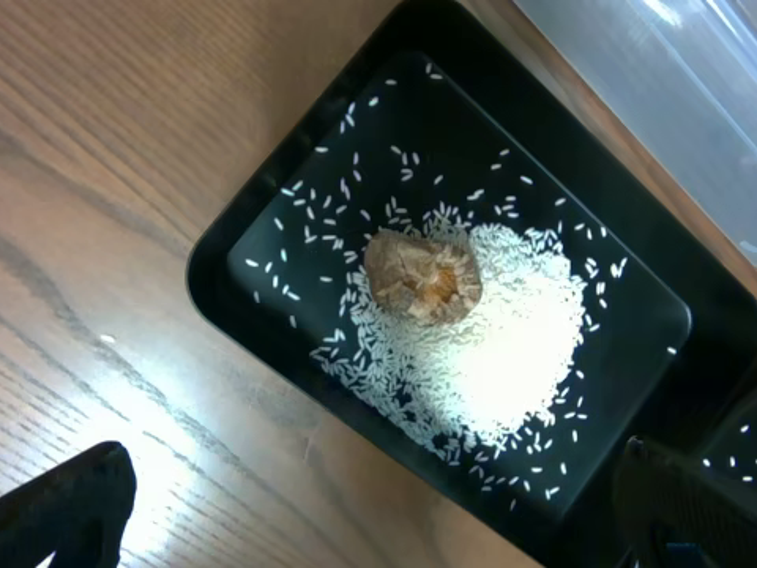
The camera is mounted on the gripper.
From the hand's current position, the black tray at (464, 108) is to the right.
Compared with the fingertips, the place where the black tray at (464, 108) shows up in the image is higher.
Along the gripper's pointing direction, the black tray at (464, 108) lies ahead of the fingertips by 8.9 in.
